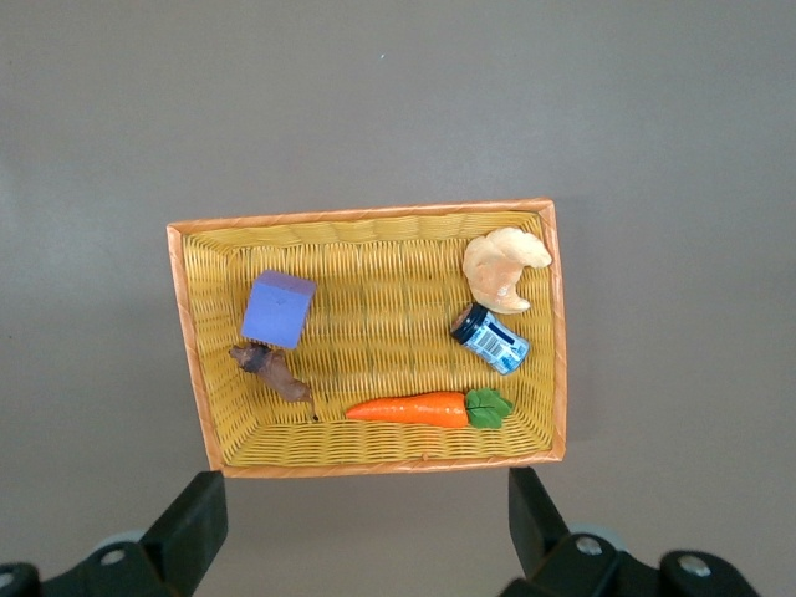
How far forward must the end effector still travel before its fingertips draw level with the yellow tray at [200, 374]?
About 13 inches.
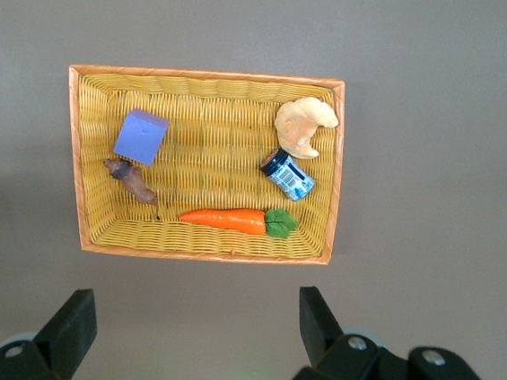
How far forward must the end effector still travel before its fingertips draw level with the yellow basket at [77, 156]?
About 14 inches.
